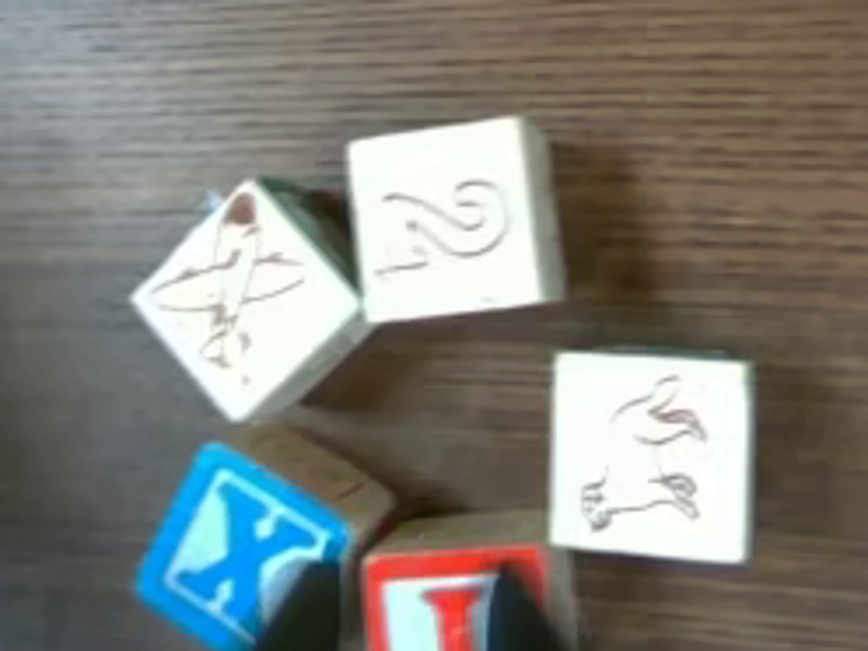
If you listed the objects in the order a Hebrew reader scans a line, which comes first, the airplane cube at pixel (250, 302) or the animal cube at pixel (460, 239)?
Options: the airplane cube | the animal cube
the animal cube
Which sits closer to the frame's left border: the animal cube at pixel (460, 239) or the airplane cube at pixel (250, 302)?
Options: the animal cube | the airplane cube
the airplane cube
